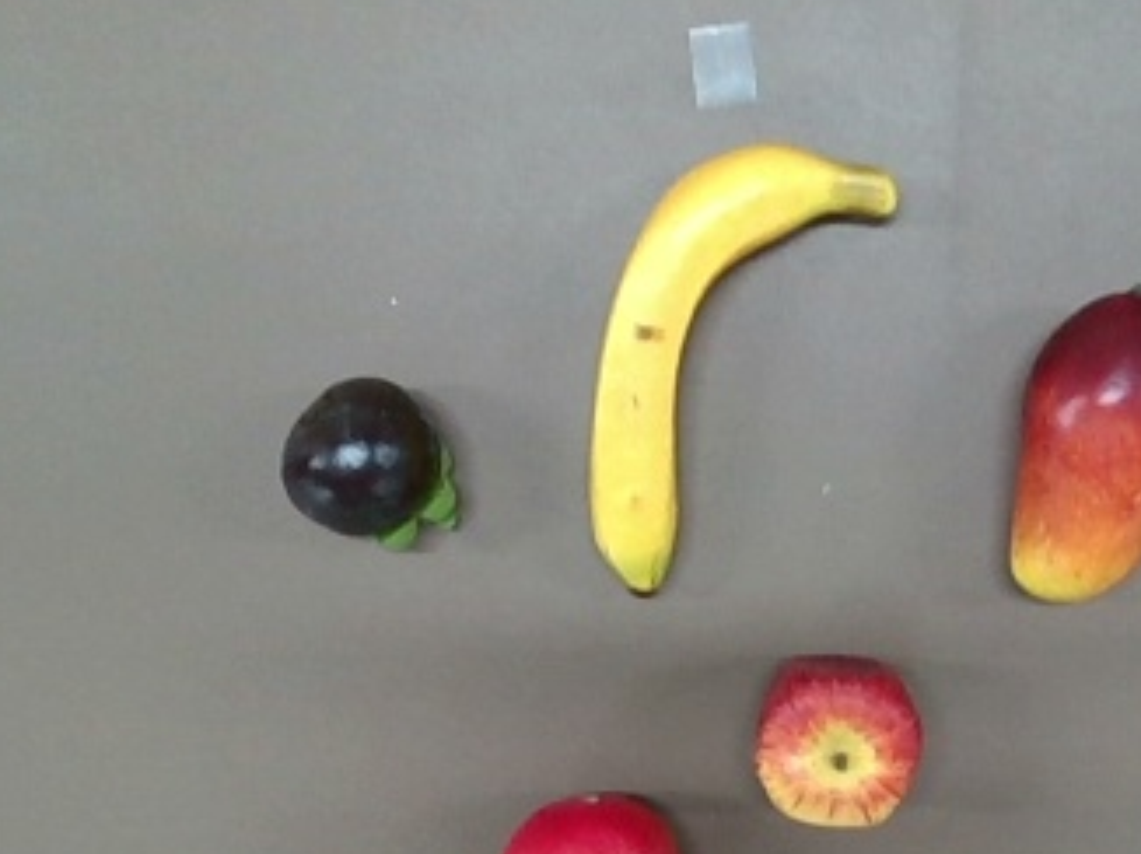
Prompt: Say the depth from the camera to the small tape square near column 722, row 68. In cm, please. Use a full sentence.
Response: The small tape square near column 722, row 68 sits 53.2 centimeters from the camera.

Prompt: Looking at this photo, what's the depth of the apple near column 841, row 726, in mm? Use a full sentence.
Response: In this image, the depth of the apple near column 841, row 726 is roughly 521 millimeters.

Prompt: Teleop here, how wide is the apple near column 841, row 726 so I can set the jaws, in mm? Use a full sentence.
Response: Width-wise, the apple near column 841, row 726 comes in at 64 millimeters.

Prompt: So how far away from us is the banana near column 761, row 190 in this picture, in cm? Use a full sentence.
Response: Looking through the camera, the banana near column 761, row 190 is about 51.2 centimeters away.

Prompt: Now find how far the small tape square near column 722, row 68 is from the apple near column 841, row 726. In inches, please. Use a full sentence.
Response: In the real scene, the apple near column 841, row 726 and the small tape square near column 722, row 68 are separated by 10.3 inches, point to point.

